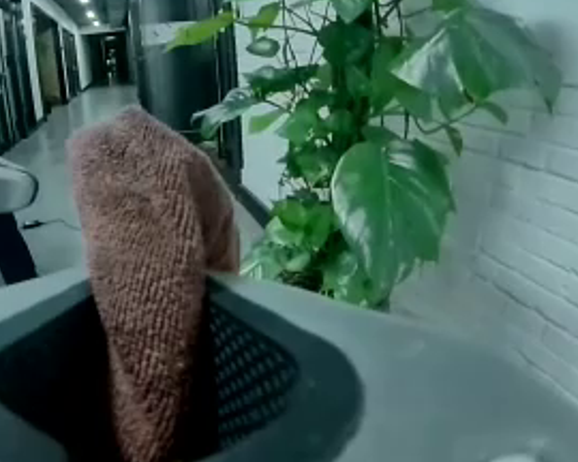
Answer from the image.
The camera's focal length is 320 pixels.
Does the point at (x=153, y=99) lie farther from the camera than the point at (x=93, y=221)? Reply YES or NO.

YES

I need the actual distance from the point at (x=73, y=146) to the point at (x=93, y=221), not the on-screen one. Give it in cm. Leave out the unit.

2.9

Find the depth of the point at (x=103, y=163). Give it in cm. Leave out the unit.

8.4

